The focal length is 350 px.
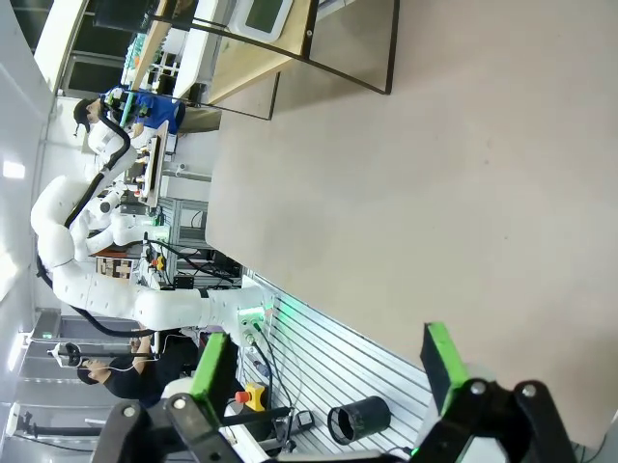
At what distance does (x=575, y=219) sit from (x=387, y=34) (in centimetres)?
41.2

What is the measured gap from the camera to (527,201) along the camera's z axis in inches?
12.36

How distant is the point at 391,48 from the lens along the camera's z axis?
0.49 meters

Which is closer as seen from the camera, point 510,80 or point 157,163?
point 510,80

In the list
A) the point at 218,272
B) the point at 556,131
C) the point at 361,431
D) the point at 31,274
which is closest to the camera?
the point at 556,131

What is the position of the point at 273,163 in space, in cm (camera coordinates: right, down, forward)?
(-8.2, -17.4, 79.0)

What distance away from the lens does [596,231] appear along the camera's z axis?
248mm

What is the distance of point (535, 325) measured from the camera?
0.30 meters

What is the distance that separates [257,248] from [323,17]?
56.0 cm

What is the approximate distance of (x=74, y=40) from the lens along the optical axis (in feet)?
11.99

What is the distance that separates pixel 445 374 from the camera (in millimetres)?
104

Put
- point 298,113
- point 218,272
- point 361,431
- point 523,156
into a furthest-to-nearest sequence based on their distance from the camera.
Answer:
point 218,272 → point 298,113 → point 361,431 → point 523,156

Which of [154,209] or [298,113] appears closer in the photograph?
[298,113]

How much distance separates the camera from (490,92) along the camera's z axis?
0.35 metres

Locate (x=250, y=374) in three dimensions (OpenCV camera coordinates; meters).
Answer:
(-0.205, 0.481, 1.146)

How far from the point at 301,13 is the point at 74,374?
15.894 ft

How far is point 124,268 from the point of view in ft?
9.56

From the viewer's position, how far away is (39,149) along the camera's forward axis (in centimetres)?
407.4

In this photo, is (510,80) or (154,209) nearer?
(510,80)

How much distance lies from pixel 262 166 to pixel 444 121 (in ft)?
1.71

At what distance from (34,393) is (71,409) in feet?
1.92

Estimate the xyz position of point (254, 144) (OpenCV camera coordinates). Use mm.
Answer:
(-145, -250, 891)

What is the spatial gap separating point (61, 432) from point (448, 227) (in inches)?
28.86
